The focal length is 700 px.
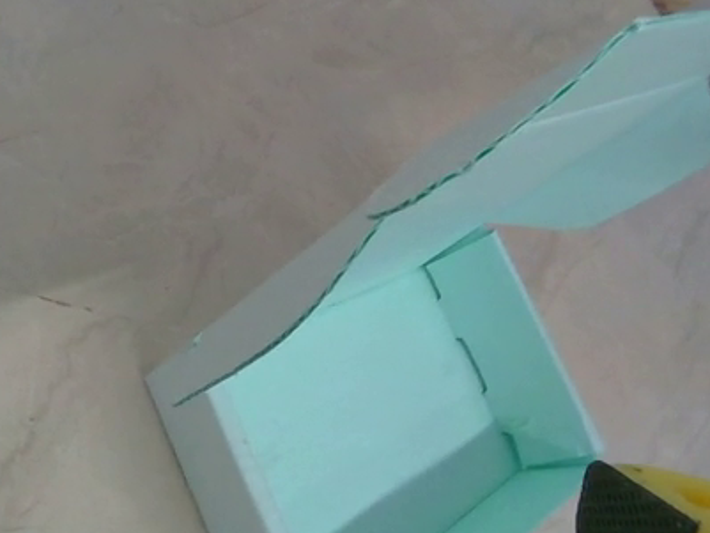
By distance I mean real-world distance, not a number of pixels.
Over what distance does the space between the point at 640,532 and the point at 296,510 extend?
0.17 metres

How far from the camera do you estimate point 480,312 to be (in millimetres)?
309

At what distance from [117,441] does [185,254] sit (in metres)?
0.07

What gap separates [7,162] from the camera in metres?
0.22

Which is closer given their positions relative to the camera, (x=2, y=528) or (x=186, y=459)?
(x=2, y=528)

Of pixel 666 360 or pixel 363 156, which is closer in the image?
pixel 363 156

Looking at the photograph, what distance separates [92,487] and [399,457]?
120 millimetres

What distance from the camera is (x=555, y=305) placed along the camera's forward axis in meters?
0.38

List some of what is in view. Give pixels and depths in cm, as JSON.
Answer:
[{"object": "tray", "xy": [378, 473], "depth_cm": 26.8}]

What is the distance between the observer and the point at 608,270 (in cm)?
42.3

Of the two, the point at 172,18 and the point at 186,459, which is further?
the point at 172,18

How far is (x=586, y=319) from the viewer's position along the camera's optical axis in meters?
0.39

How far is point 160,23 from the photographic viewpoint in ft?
0.92

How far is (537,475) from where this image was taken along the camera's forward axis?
0.30 m

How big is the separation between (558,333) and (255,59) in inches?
8.09

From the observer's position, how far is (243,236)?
269 millimetres

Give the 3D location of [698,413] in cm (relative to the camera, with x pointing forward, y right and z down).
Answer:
(42.7, 19.6, 8.4)

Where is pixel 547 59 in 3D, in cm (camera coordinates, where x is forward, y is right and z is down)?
(47.5, 12.8, -13.9)
